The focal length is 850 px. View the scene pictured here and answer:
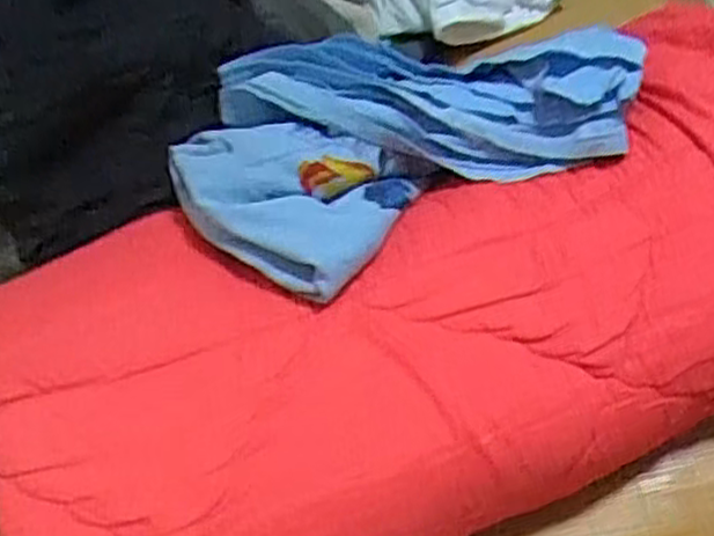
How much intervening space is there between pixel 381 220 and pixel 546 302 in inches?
6.97

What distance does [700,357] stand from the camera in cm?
72.0

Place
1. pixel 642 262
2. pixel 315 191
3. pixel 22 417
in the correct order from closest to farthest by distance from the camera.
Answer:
pixel 22 417 < pixel 642 262 < pixel 315 191

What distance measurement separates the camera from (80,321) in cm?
70.2

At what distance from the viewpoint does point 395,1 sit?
114.1 cm

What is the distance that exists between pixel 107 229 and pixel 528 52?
46.3cm

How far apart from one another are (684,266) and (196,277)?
0.432 meters

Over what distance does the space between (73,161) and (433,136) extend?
0.349m

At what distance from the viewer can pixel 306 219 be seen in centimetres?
78.8

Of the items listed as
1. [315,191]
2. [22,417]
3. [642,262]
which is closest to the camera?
[22,417]

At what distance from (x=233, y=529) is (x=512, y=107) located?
0.484 metres

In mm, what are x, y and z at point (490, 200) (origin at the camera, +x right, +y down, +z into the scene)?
(128, -65, 811)

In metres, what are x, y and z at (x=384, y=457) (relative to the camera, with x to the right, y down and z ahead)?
(0.022, 0.150, 0.669)

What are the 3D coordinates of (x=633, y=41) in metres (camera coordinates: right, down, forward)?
(0.287, -0.236, 0.866)

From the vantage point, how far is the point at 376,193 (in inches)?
33.01

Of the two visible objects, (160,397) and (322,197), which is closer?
(160,397)

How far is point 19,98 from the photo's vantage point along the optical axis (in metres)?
0.873

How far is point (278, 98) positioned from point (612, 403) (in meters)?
0.446

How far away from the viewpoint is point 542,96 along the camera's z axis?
840 mm

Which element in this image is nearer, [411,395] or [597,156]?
[411,395]

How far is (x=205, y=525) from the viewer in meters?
0.639

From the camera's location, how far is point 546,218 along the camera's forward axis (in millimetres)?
785

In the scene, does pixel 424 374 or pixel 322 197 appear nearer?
pixel 424 374
